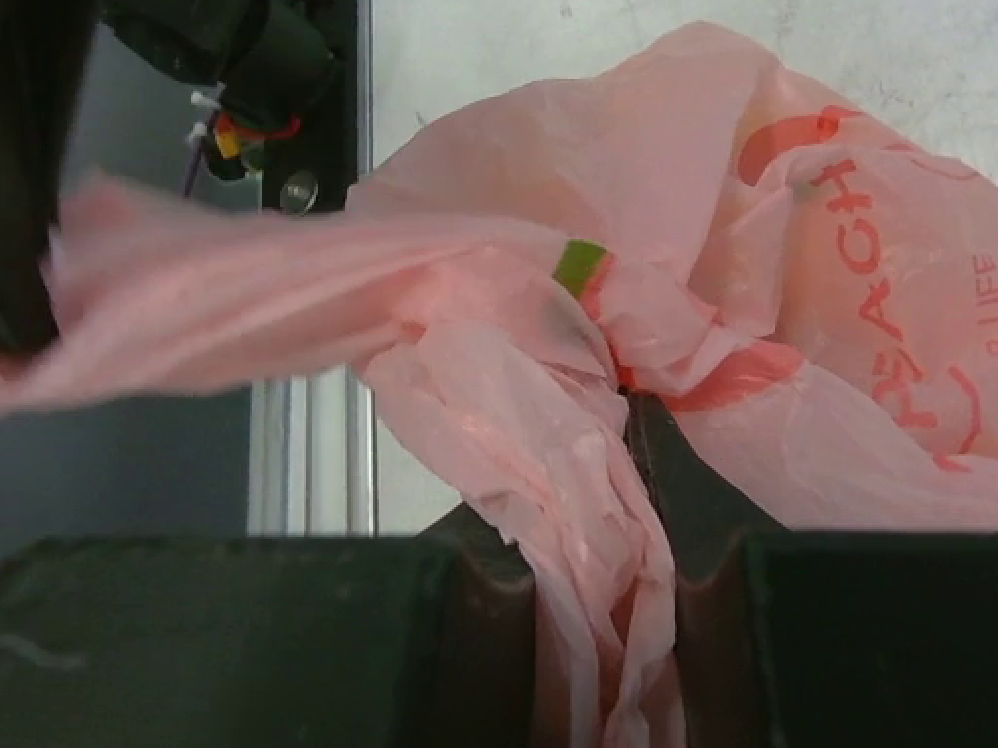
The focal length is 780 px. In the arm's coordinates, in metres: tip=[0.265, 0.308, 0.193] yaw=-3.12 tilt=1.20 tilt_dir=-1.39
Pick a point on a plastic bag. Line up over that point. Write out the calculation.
Plastic bag: pixel (608, 208)
Spot straight below the gripper: (600, 397)
Gap right in the image ≈ -0.004 m
Gap up in the image ≈ 0.046 m
Image right, in the arm's axes = (cos(yaw), sin(yaw)) = (cos(-3.12), sin(-3.12)) = (-1.000, -0.022)
Image up, in the arm's axes = (-sin(yaw), cos(yaw)) = (0.022, -1.000)
Move = gap right × image right + gap up × image up = -0.004 × (-1.000, -0.022) + 0.046 × (0.022, -1.000) = (0.005, -0.046) m
Goal = tip + move = (0.265, 0.308) + (0.005, -0.046) = (0.270, 0.262) m
Length of the move = √(0.005² + (-0.046)²) = 0.046 m
Lined up before moving (within 0.02 m)? 0.046 ≥ 0.02, so no
